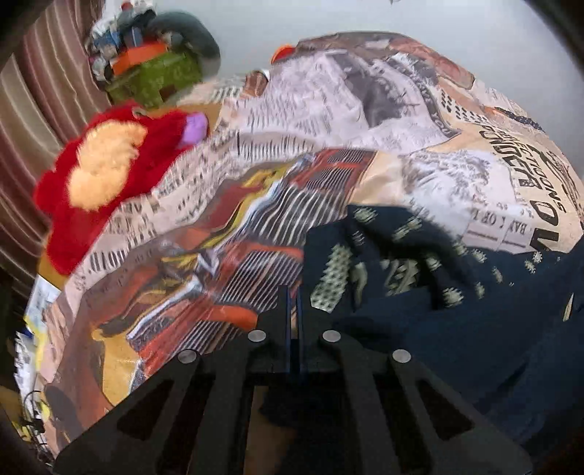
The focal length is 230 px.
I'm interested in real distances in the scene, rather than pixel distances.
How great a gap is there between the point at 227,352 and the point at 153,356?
5.6 centimetres

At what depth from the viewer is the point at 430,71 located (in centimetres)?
26.1

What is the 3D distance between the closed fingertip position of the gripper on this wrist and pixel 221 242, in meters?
0.057

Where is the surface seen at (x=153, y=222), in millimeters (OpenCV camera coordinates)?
(-112, -10, 154)

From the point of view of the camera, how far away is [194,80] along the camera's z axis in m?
1.041

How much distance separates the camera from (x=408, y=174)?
0.496 feet

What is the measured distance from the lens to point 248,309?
0.126 metres

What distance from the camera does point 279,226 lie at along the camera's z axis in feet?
0.490

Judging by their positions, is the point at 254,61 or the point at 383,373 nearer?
the point at 383,373

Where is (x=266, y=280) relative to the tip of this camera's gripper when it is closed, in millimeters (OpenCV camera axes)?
(-16, -7, 1)

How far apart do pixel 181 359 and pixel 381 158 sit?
183 millimetres

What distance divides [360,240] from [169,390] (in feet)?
0.378

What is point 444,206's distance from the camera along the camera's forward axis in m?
0.137

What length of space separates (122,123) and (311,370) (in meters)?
0.367

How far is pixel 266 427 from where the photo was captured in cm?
8.7

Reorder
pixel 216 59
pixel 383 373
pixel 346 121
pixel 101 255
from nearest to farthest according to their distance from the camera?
1. pixel 383 373
2. pixel 101 255
3. pixel 346 121
4. pixel 216 59

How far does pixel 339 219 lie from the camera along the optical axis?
0.152 m

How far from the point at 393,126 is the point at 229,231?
9.25 inches

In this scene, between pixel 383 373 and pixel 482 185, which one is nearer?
pixel 383 373

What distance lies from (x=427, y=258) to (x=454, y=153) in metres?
0.155

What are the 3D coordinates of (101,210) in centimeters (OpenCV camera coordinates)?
(-22.8, -2.9, 19.3)

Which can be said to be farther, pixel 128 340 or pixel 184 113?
pixel 184 113

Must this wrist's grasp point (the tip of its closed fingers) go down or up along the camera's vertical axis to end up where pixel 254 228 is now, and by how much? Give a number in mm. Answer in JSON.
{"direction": "up", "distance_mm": 39}

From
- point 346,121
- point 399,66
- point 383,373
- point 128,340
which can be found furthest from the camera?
point 399,66

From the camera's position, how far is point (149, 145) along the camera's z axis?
24.4cm

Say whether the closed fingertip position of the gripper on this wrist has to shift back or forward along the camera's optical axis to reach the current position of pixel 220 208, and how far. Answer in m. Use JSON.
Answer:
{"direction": "forward", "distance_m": 0.030}

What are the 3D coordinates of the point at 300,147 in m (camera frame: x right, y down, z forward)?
(0.007, -0.086, 0.208)
